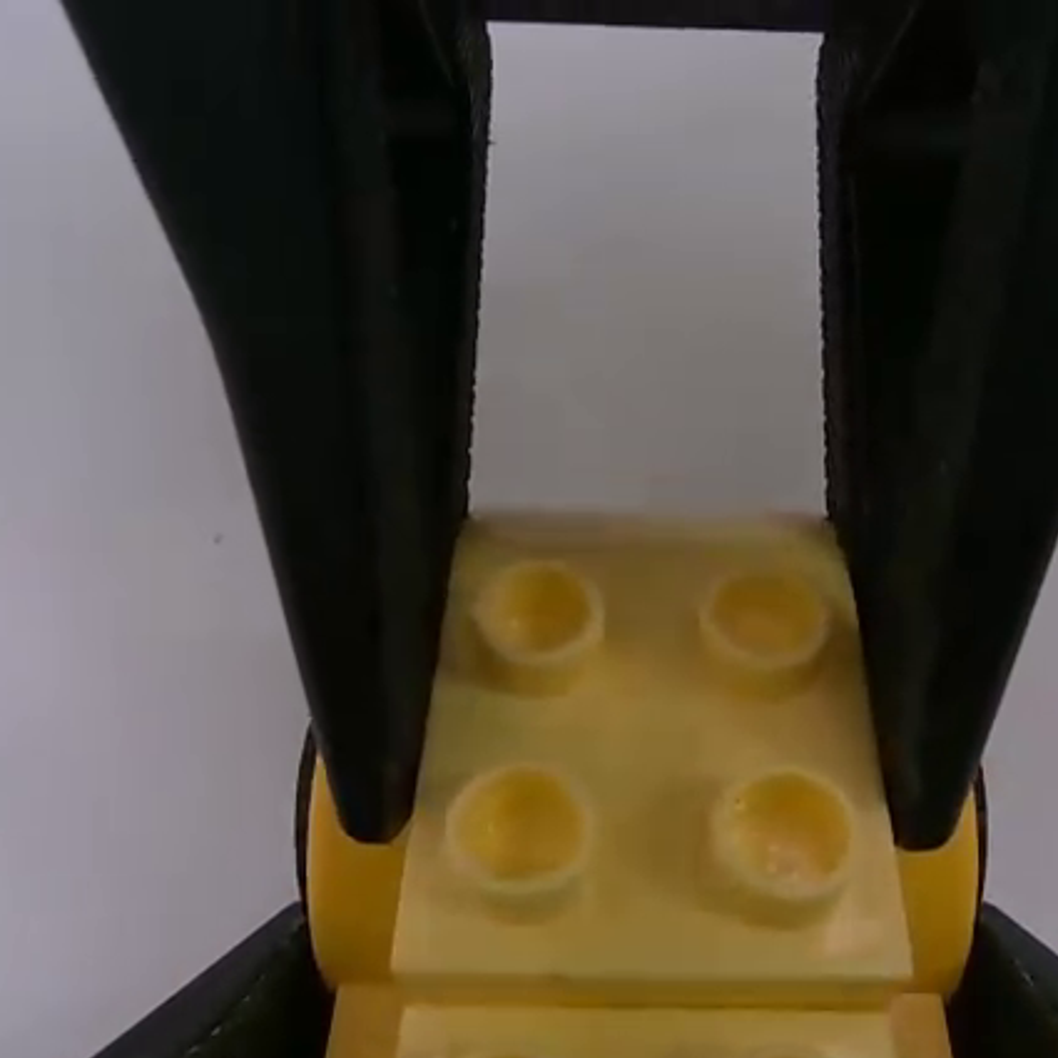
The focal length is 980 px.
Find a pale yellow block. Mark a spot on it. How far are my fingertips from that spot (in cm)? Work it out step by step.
Where the fingertips would meet: pixel (631, 959), depth ≈ 9.5 cm
Pale yellow block: pixel (650, 715), depth ≈ 7.1 cm
Forward = object depth - fingertip depth = 7.1 - 9.5 = -2.4 cm
Right of the fingertips ≈ 0.1 cm
Down from the fingertips ≈ -2.7 cm
Distance = √(forward² + right² + down²) = √((-2.4)² + 0.1² + (-2.7)²) = 3.6 cm
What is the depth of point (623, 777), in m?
0.068
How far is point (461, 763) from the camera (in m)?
0.069
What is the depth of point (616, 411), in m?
0.152
